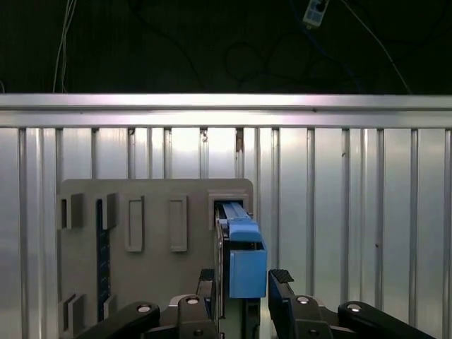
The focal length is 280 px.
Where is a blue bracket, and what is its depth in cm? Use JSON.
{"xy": [248, 263], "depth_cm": 15.3}
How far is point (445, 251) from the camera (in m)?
0.320
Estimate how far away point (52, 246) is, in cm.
30.6
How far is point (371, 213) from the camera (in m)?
0.318
